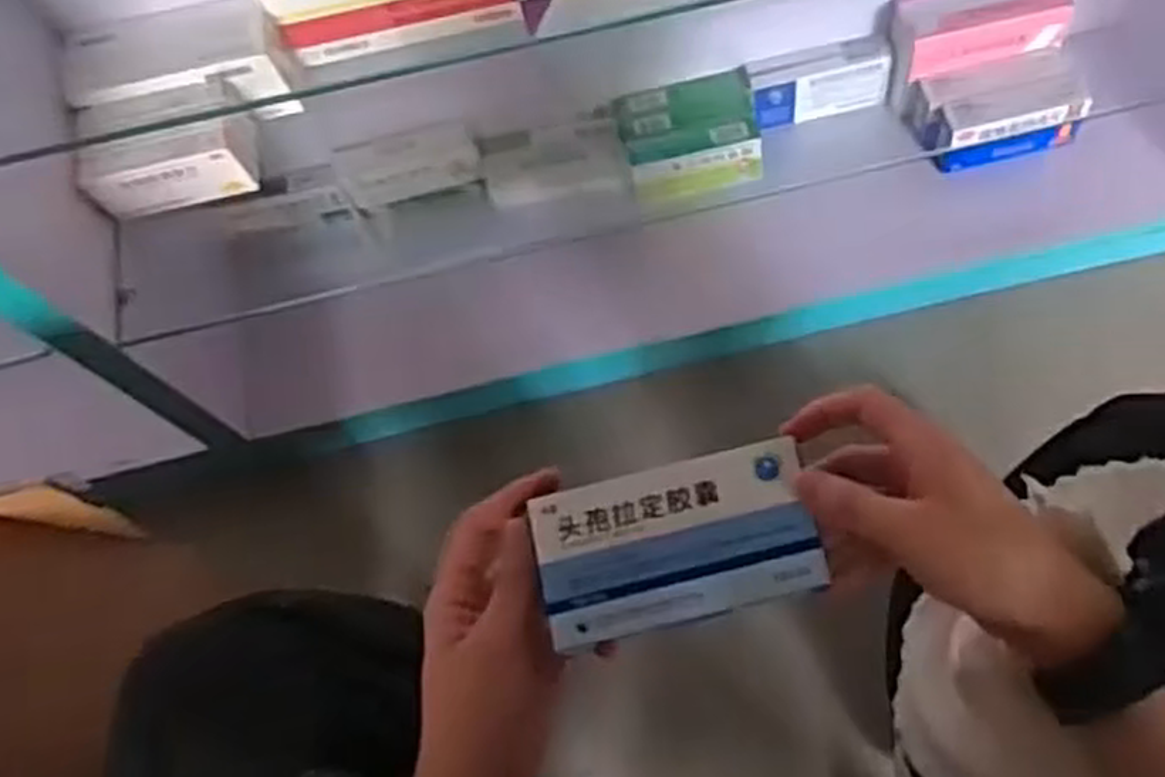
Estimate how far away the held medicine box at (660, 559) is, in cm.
48.1
